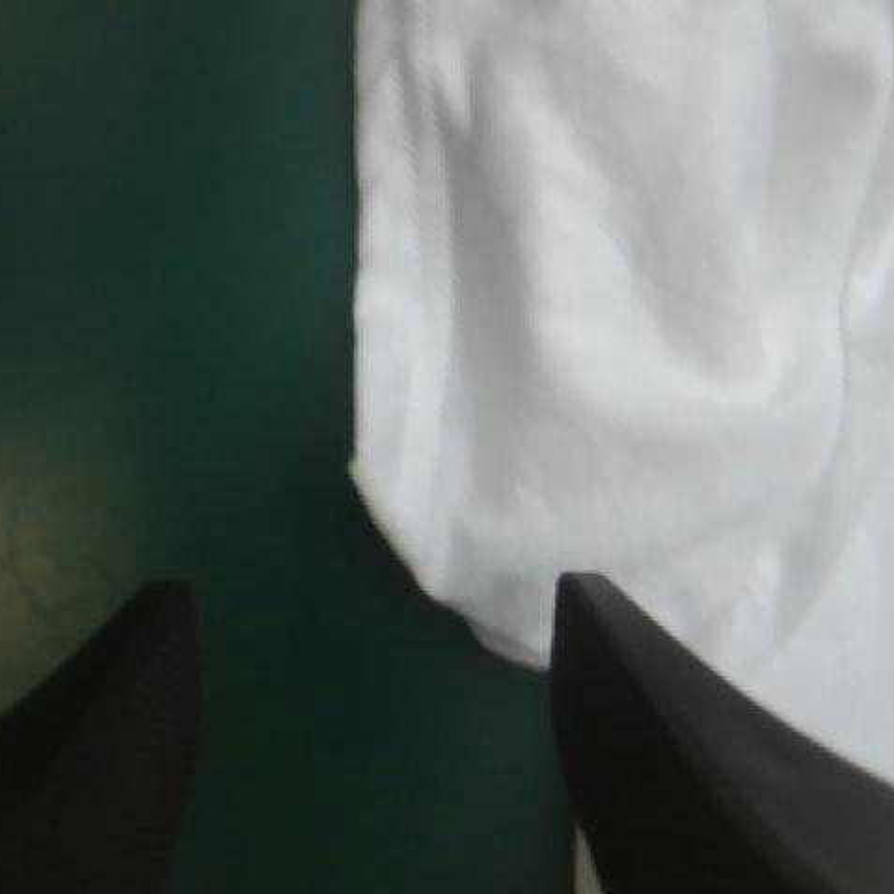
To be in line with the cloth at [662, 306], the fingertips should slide 5.3 cm to the right.
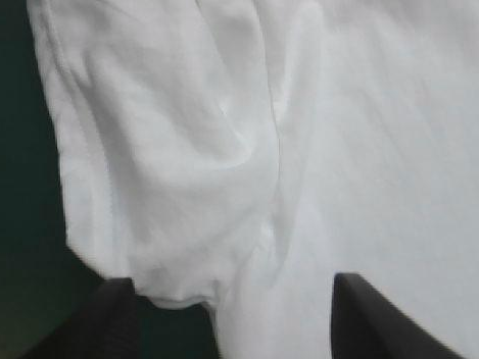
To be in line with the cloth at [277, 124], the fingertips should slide 2.0 cm to the right.
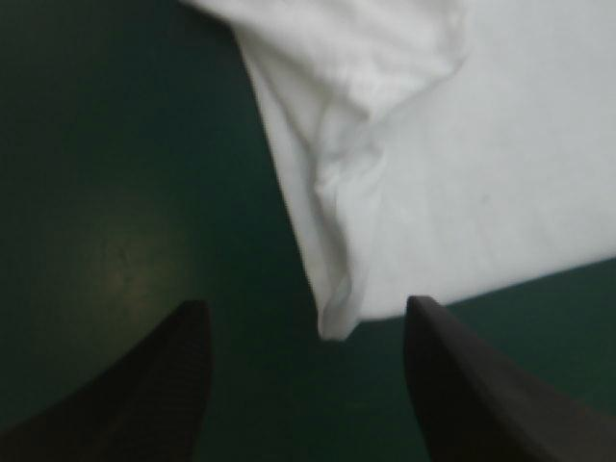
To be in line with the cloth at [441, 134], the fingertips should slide 5.6 cm to the right.
